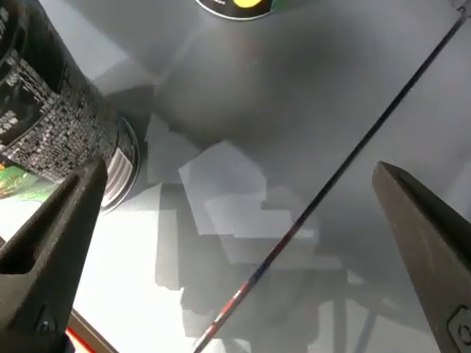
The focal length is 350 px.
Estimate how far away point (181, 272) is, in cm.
18.2
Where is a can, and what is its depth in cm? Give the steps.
Pixel: (236, 4)
Edges: (200, 4), (279, 4)
Apparent span = 279 − 200 = 79 px
Actual span ≈ 5.2 cm
Distance = focal length × actual span ÷ apparent span = 350 × 5.2 ÷ 79 = 23.0 cm
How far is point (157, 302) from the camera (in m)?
0.178
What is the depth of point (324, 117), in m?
0.209
